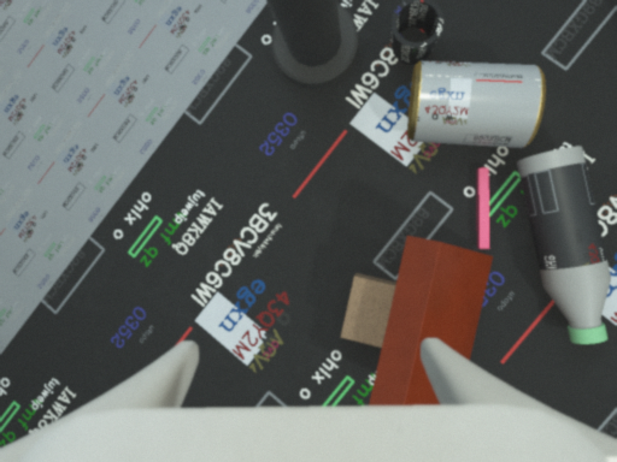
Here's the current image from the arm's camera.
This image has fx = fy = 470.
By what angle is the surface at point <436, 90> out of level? 0°
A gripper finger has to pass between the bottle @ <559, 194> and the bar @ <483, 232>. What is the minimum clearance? 2.6cm
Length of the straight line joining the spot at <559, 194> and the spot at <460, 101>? 12.0cm
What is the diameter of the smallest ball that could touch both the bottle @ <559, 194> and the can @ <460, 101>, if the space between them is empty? 1.1cm
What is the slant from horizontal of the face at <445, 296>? 52°
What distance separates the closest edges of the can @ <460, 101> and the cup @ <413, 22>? 1.1cm
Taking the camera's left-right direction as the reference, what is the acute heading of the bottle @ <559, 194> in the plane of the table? 79°
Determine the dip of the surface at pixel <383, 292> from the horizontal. 0°
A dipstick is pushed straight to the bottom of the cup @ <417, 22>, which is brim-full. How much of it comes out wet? 4.7cm
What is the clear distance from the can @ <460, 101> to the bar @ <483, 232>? 2.3cm
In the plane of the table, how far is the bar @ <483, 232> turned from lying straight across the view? 90°
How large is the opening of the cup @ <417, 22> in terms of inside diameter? 3.9cm
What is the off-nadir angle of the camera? 7°
